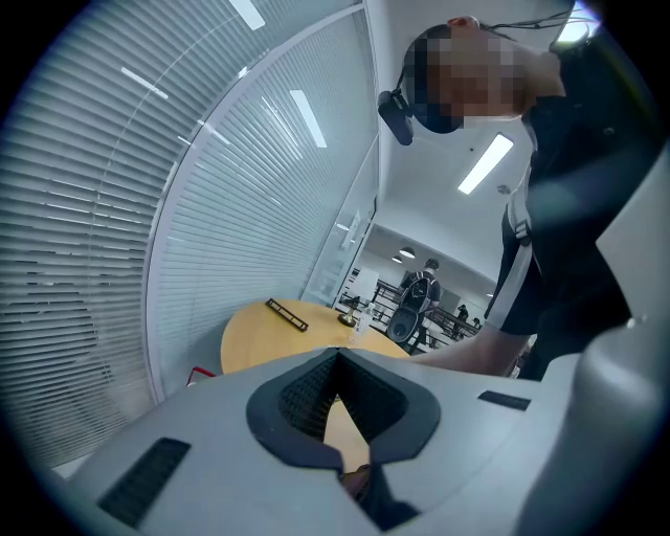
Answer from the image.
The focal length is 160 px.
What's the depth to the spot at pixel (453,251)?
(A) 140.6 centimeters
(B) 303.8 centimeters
(B)
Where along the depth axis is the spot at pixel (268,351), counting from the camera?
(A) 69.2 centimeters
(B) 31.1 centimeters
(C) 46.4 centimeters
(C)
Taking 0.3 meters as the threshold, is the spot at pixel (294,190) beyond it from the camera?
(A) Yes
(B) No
(A)
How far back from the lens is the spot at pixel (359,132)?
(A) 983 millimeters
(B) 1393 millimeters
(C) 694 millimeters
(A)
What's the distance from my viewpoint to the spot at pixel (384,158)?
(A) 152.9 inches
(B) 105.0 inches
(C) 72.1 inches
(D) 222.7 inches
(C)
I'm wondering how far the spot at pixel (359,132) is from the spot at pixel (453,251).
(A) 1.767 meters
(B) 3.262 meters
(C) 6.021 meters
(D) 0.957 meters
(B)
